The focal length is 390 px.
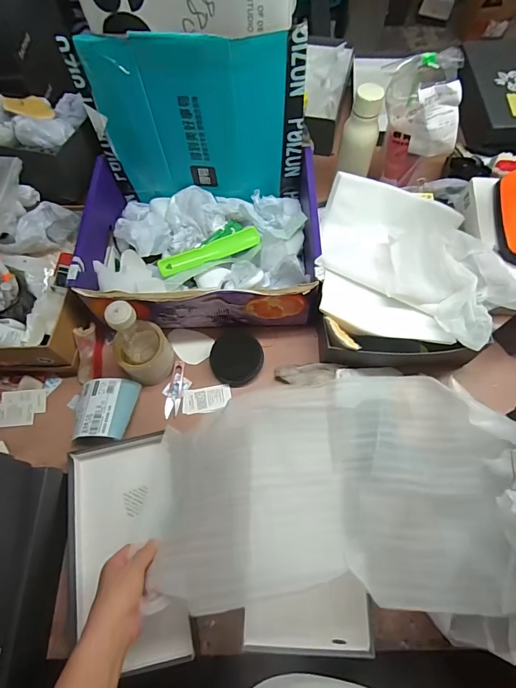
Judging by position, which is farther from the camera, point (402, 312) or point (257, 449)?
point (402, 312)

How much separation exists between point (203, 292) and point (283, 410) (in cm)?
22.0

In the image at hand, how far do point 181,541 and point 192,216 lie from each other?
56.1 cm

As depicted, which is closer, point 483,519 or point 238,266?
point 483,519

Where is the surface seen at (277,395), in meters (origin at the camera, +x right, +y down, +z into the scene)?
(0.027, 0.073, 0.539)

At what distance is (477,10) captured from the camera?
6.467 feet

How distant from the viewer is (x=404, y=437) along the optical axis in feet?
1.566

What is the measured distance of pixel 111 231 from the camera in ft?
2.445

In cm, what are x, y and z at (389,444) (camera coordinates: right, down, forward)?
(16.3, 12.5, 47.9)

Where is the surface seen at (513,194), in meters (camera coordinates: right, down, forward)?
(0.418, -0.245, 0.631)

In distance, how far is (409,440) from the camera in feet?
1.559

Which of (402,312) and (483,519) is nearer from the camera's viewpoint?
(483,519)

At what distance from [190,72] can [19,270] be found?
0.438m

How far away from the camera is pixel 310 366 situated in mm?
661

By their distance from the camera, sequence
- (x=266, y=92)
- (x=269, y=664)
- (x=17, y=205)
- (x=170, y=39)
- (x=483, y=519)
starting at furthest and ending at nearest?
(x=269, y=664) → (x=17, y=205) → (x=266, y=92) → (x=170, y=39) → (x=483, y=519)

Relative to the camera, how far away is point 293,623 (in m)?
0.461

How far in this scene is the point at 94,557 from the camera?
575mm

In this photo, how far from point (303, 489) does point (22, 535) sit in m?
0.375

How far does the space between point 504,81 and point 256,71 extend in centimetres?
63.9

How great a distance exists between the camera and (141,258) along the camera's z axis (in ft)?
2.358

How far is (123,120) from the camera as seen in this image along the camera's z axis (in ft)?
2.139

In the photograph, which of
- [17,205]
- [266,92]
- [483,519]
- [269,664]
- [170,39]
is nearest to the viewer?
[483,519]

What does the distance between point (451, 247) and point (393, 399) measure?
296 millimetres
